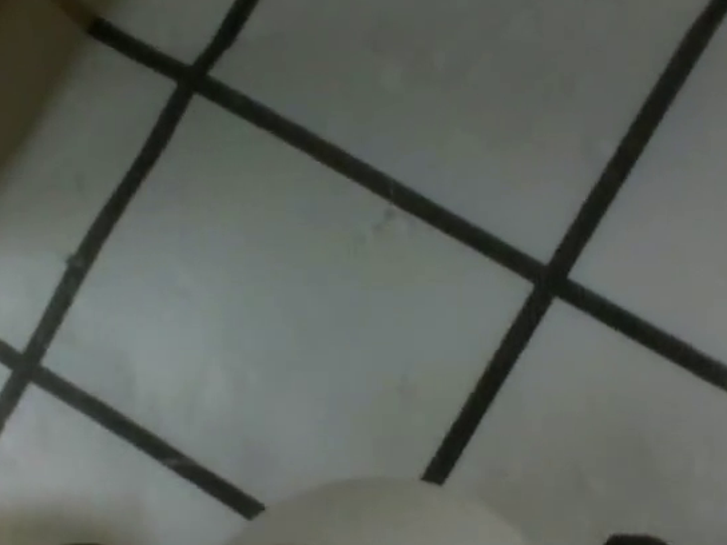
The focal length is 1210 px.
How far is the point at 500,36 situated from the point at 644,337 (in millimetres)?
37

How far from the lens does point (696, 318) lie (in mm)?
133

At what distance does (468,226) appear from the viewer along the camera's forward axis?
13.7 centimetres

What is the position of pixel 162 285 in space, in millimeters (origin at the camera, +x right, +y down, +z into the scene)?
(-24, 1, 141)

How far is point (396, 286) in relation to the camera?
137 millimetres

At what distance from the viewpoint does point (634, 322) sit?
133 mm

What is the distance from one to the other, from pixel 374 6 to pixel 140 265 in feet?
0.13

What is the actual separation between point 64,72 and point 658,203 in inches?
2.77

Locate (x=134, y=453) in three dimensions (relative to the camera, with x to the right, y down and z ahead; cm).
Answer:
(-2.7, 2.1, 13.9)

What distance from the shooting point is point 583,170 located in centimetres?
13.6

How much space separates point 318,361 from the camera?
0.14 m

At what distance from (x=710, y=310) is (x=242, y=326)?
5.2 centimetres

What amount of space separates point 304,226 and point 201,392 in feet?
0.07

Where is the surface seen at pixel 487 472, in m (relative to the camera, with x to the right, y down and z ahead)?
(0.014, 0.022, 0.134)

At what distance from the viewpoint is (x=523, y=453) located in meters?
0.13

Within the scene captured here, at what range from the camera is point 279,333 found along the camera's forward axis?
13.9 centimetres

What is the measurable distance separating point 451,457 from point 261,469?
0.071 ft

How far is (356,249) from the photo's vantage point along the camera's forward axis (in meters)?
0.14
